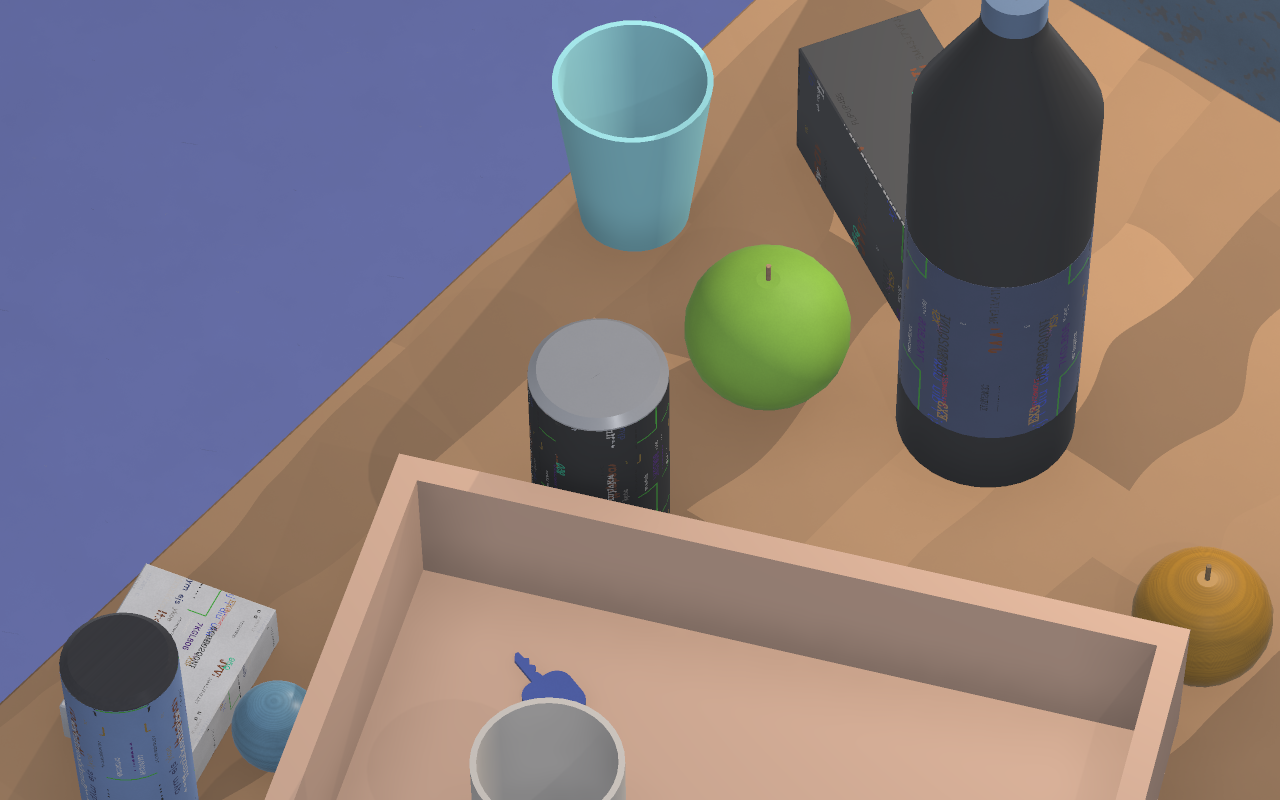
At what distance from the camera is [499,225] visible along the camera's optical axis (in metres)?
3.842

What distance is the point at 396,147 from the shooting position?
3.889m

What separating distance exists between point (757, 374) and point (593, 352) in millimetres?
115

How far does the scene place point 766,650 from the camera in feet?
8.067

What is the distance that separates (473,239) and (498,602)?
1.375m

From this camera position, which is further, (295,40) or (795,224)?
(295,40)

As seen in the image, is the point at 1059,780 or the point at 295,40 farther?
the point at 295,40

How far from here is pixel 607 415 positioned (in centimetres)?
239.5

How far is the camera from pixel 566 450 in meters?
2.413

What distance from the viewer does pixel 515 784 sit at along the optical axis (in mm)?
2372

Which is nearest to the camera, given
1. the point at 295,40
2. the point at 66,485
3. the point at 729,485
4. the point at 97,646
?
the point at 97,646

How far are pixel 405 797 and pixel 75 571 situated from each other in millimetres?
1277

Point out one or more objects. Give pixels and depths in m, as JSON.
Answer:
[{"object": "bottle", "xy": [997, 248], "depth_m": 2.375}, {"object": "can", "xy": [601, 413], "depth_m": 2.396}]

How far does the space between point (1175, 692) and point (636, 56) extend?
1.475ft

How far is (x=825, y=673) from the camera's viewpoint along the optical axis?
8.040 feet

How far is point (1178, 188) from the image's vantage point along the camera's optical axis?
2.634m

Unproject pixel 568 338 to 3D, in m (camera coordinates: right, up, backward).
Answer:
(-0.033, 0.029, -2.423)

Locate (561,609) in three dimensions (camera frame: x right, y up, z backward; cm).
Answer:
(-3.7, -10.0, -247.4)
